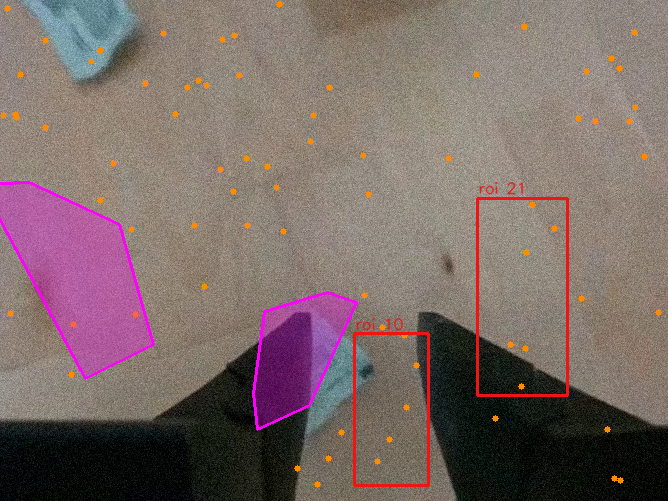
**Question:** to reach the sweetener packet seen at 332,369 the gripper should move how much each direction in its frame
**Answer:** 7 millimeters to the left, then 27 millimeters down, then 21 millimeters forward

